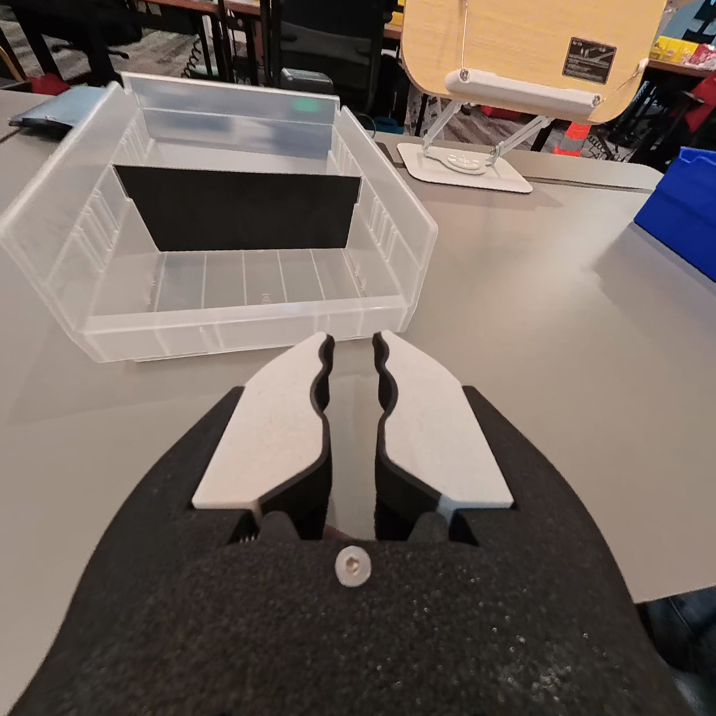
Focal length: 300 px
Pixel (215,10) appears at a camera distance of 147.7 cm.
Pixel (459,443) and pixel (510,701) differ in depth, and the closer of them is pixel (510,701).
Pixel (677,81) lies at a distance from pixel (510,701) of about 361.0 cm.
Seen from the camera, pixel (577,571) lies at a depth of 5.2 cm.
